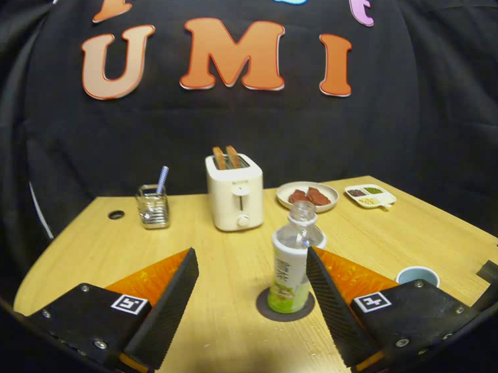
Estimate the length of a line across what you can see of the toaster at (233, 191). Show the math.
True size ≈ 12.4 cm
Edges: (208, 194), (262, 189)
Size in the image = sqrt((262 - 208)^2 + (194 - 189)^2) = 54 px
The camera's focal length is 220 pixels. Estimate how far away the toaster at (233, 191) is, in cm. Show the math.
Distance from the camera = focal length * true size / size in the image = 220 * 12.4 / 54 = 50.5 cm
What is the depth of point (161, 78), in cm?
61.2
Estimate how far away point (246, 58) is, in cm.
66.6
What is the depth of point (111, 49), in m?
0.53
